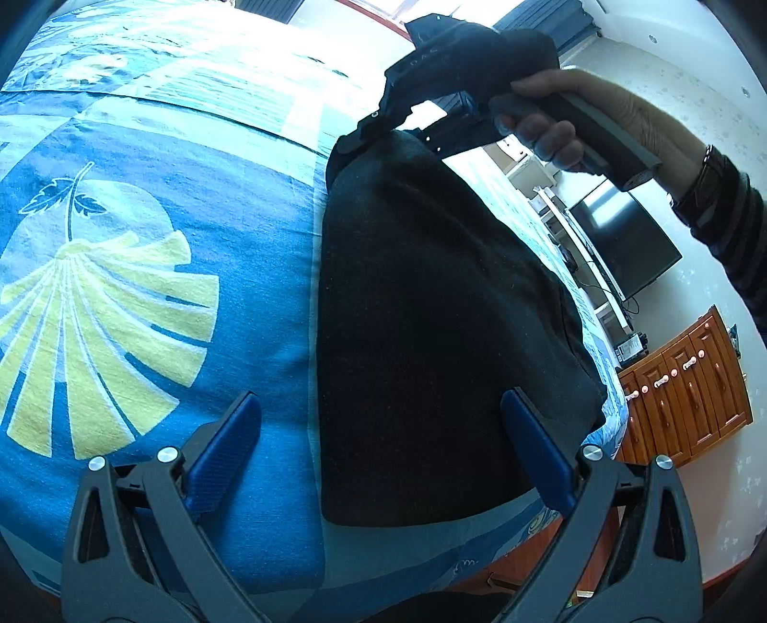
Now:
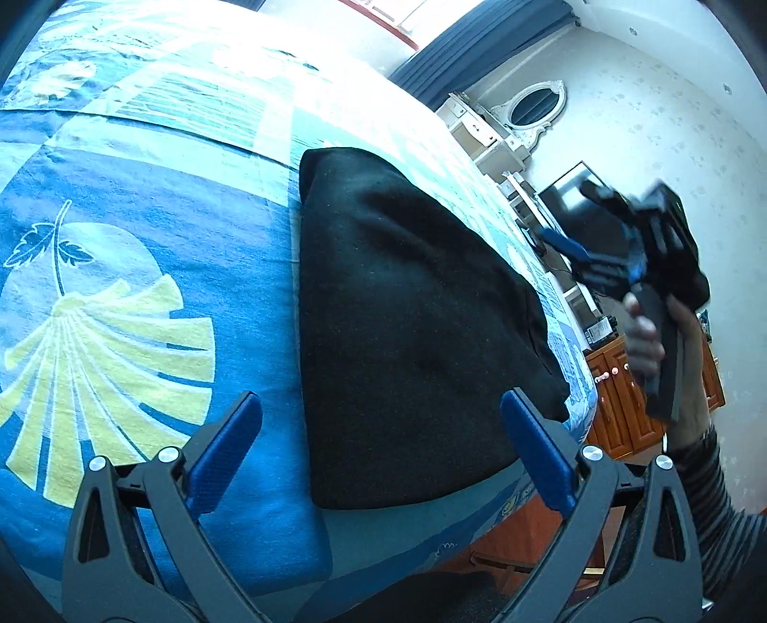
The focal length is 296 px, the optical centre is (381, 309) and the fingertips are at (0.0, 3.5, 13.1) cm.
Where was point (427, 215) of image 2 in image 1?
[458, 199]
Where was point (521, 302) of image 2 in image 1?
[555, 299]
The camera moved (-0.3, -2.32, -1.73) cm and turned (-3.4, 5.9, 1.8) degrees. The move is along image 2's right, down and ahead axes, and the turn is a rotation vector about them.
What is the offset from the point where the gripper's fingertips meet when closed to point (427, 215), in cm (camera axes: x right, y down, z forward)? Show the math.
Match in image 1: (458, 199)
Lens distortion: too large to triangulate
Estimated depth: about 21.0 cm
Right of the camera: about 3.4 cm
Down from the camera: about -7.0 cm
From the fingertips = (right, down, depth) - fingertips = (3.4, -7.0, 21.0) - (0.0, 3.5, 13.1) = (3.4, -10.5, 7.9) cm
Between the fingers? no
